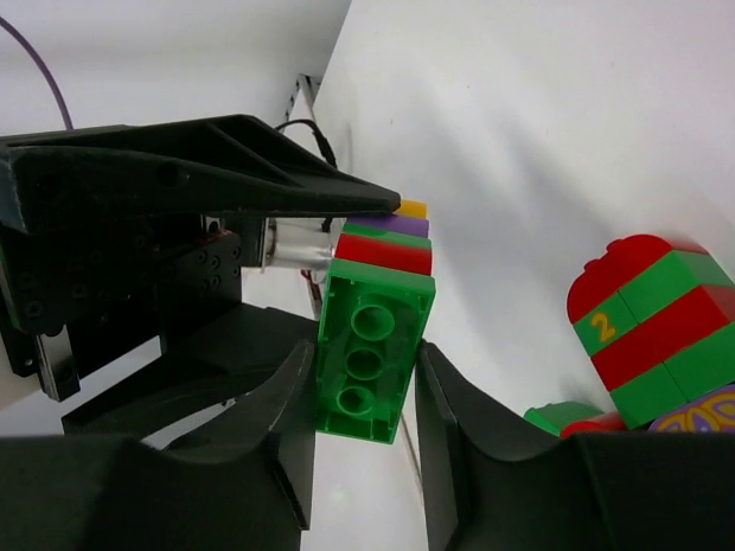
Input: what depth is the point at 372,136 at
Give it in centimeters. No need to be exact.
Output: 53 cm
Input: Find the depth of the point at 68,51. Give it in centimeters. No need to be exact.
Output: 68 cm
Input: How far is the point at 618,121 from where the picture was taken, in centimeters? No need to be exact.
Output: 26 cm
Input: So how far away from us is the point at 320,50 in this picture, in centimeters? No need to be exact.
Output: 76 cm
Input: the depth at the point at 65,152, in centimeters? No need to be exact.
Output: 13 cm
